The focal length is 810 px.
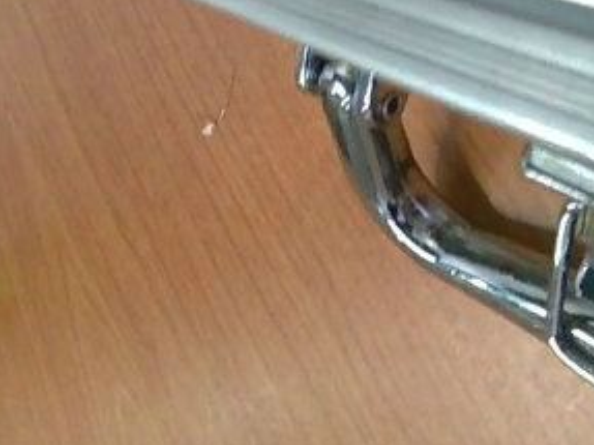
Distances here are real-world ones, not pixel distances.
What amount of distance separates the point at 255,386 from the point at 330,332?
3.0cm

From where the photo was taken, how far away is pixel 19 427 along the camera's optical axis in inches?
11.80

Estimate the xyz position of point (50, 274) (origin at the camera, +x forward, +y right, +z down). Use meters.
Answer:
(0.272, -0.082, 0.017)

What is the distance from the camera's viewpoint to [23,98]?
0.923 ft

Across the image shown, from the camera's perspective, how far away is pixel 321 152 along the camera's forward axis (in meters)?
0.17

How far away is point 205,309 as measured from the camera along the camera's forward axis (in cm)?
20.4

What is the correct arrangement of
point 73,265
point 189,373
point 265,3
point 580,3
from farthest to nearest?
point 73,265
point 189,373
point 265,3
point 580,3

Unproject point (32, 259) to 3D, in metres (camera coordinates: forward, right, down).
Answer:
(0.282, -0.092, 0.013)

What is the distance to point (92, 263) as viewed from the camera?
0.814 feet

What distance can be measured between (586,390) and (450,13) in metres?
0.08

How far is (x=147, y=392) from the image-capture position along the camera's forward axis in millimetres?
228

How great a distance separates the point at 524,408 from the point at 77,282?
160mm

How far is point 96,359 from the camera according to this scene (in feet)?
0.82

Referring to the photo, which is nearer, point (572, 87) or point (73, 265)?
point (572, 87)

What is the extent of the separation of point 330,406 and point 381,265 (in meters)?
0.03

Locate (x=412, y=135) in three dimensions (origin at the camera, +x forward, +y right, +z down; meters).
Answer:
(0.148, 0.021, -0.016)

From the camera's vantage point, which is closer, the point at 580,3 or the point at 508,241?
the point at 580,3

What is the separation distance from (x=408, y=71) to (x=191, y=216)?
0.14 metres

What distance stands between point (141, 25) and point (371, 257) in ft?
0.33

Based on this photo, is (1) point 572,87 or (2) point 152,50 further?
(2) point 152,50

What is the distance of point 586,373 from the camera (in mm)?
107

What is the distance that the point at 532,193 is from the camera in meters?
0.13

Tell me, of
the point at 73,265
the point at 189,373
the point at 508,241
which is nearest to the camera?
the point at 508,241
